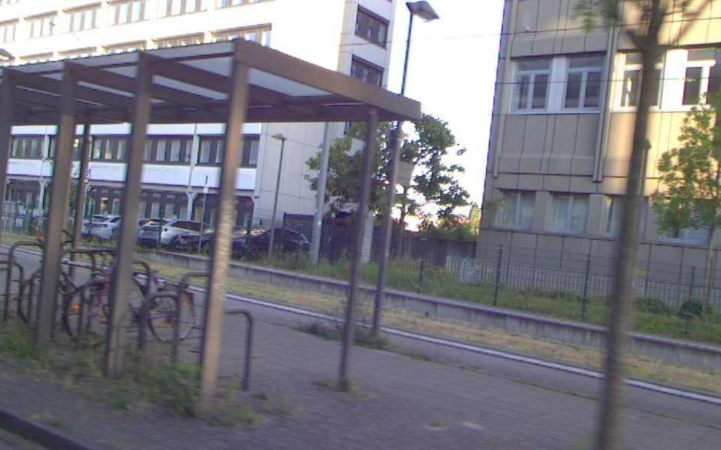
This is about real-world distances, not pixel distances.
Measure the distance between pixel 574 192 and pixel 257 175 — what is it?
20257 mm

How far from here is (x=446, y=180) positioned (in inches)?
1166

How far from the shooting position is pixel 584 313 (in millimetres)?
21254

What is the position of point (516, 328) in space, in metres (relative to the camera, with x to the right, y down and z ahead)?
(3.76, 2.42, 18.02)

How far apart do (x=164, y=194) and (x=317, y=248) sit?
23924mm

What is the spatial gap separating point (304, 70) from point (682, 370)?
458 inches

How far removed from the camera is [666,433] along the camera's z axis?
22.1 feet

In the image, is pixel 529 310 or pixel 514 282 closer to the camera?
pixel 529 310

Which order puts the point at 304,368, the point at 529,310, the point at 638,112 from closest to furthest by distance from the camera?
the point at 638,112 → the point at 304,368 → the point at 529,310

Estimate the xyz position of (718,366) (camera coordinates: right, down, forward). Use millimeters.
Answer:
(7288, 2781, 15269)

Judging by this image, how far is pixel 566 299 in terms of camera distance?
80.5 ft

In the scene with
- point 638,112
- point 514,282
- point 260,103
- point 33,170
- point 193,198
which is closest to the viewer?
point 638,112

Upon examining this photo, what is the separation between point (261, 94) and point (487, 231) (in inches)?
972

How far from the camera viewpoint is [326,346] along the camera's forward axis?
31.6ft

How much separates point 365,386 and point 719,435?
132 inches

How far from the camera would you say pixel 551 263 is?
29.4 m

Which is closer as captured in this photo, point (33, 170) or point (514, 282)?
point (514, 282)

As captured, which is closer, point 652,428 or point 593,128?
point 652,428

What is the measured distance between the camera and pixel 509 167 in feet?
101

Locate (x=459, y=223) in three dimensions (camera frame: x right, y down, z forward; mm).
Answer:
(4154, -76, 31451)

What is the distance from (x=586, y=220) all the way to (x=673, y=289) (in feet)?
13.4

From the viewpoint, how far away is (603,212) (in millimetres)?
28361

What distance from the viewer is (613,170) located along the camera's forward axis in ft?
92.5
